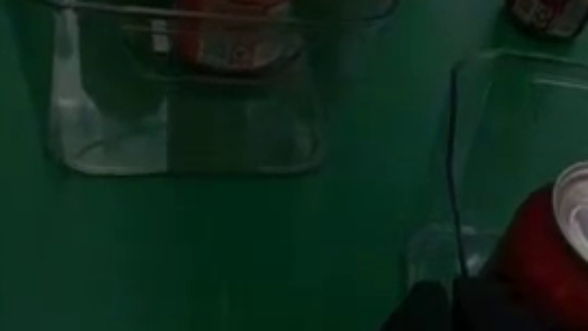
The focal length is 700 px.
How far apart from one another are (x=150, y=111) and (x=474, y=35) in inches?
10.85

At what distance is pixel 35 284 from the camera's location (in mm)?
315

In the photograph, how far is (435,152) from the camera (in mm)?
415

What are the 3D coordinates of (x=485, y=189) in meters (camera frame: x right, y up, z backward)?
(0.101, -0.013, -0.364)

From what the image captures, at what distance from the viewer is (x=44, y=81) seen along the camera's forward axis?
0.313 meters

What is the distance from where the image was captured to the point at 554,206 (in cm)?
21.0

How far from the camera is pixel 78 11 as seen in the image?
0.282 m

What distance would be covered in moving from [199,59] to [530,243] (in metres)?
0.167

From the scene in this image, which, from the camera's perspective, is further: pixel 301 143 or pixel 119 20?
pixel 301 143

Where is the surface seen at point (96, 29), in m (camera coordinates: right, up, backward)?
(-0.078, 0.054, -0.290)

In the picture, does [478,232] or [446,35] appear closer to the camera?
[478,232]

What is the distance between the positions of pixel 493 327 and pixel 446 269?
279 millimetres

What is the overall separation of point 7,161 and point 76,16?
0.110 m

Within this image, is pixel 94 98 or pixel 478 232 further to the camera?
pixel 478 232

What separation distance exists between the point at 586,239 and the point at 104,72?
8.21 inches

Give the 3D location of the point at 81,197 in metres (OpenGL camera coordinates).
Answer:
(-0.102, -0.016, -0.351)

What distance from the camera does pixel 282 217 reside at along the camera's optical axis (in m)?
0.362

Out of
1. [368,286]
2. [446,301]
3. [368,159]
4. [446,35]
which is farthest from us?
[446,35]

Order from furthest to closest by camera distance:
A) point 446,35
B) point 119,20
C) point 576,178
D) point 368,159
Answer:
point 446,35
point 368,159
point 119,20
point 576,178

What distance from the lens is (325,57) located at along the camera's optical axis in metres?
0.328

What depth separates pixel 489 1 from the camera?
55.0 cm

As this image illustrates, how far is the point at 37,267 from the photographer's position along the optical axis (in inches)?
12.65

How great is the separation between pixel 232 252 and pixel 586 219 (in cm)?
18.1
